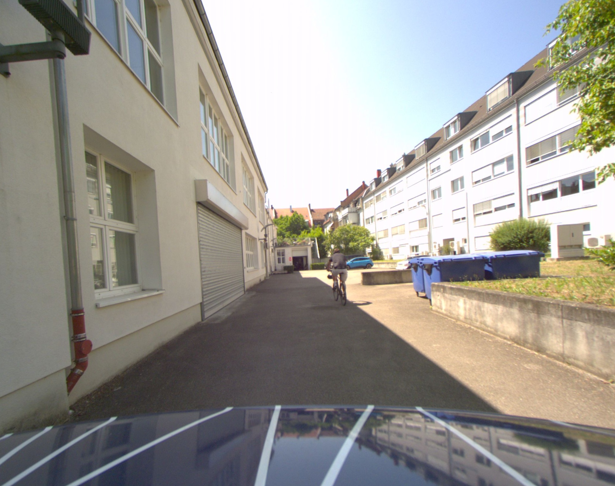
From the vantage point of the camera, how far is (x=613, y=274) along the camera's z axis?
256 inches

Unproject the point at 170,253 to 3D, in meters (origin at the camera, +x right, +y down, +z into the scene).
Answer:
(-2.85, 0.21, 5.36)

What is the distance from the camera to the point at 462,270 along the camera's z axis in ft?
23.0

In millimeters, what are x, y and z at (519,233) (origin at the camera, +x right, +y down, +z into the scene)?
(12271, -435, 17734)

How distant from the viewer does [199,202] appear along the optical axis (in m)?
7.22

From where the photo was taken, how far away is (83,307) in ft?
9.69

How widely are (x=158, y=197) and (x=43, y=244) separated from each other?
281 centimetres

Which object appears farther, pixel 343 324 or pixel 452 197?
pixel 452 197

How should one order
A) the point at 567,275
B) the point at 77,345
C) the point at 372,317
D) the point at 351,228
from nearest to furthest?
the point at 77,345, the point at 372,317, the point at 567,275, the point at 351,228

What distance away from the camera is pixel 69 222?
2884 millimetres

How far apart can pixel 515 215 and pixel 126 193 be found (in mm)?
27498

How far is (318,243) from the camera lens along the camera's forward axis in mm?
54662

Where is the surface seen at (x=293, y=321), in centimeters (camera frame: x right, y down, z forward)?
(-42, 209, 713)

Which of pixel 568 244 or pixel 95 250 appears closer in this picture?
pixel 95 250

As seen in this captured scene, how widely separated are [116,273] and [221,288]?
180 inches

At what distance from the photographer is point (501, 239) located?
18.7 metres

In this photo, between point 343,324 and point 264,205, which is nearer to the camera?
point 343,324

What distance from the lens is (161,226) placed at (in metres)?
5.13

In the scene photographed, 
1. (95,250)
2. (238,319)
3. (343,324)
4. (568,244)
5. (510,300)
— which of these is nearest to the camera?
(95,250)

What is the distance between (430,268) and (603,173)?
11.2ft

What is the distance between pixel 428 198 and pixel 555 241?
21.7m

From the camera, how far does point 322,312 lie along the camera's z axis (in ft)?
27.0

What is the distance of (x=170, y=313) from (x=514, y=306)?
5.90 metres
